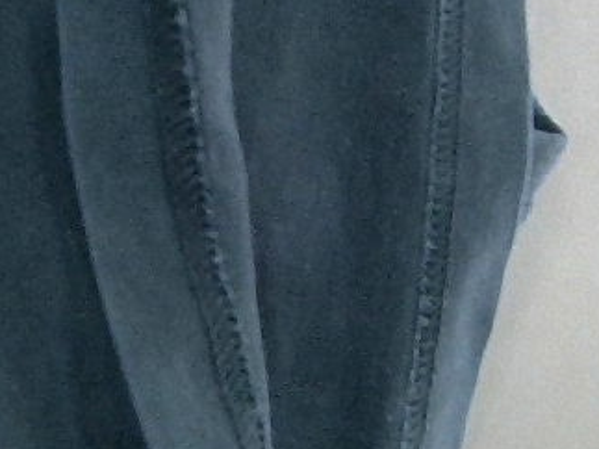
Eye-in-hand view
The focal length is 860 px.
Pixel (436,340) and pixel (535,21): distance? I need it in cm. About 7.6 cm
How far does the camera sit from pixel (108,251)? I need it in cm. About 15.4 cm
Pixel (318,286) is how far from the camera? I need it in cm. About 16.9 cm
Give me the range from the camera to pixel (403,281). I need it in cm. About 16.8 cm
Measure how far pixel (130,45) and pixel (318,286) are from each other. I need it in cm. About 5.8 cm
